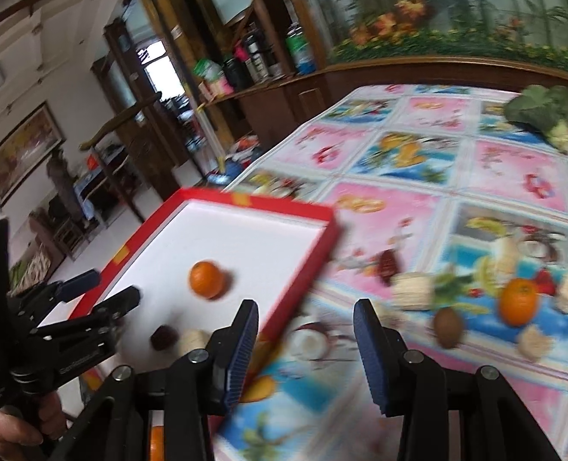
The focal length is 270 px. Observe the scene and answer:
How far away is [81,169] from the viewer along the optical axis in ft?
9.397

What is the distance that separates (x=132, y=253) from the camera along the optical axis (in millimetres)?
326

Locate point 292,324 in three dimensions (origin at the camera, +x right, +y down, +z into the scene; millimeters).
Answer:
(6, 71, 191)

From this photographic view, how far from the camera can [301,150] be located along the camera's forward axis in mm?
404

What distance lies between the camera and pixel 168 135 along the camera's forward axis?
11.008 feet

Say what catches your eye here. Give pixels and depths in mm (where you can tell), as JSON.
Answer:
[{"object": "loose kiwi", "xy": [448, 328], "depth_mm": 124}, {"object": "loose orange", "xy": [519, 302], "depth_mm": 107}, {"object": "broccoli", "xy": [544, 107]}]

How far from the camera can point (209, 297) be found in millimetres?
220

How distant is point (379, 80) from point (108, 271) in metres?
1.333

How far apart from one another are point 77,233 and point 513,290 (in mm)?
4273

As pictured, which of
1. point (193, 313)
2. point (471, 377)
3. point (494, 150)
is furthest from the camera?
point (494, 150)

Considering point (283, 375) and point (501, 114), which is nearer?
point (283, 375)

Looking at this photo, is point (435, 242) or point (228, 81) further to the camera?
point (228, 81)

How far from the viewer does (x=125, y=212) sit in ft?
10.183

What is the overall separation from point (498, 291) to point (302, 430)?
16.3cm

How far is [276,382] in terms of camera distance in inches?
6.27

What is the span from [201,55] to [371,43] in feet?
4.371

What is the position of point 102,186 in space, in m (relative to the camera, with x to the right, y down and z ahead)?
(-2.772, -0.680, 3.286)

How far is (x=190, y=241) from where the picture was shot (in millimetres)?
311
